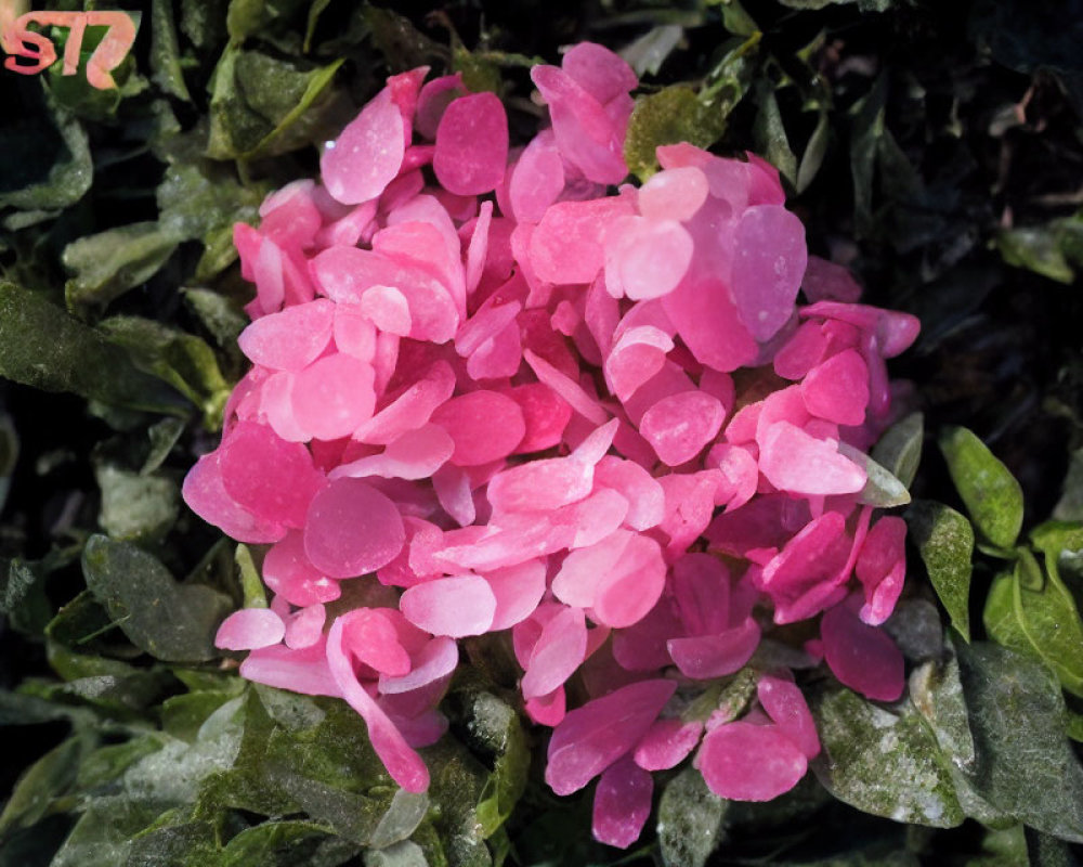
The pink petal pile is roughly 11.7 centimeters across.
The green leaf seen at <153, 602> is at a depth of 27.3 centimeters.
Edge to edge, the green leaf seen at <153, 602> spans 1.2 centimeters.
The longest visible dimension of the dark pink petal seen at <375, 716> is 2.6 centimeters.
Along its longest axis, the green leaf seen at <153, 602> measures 2.7 centimeters.
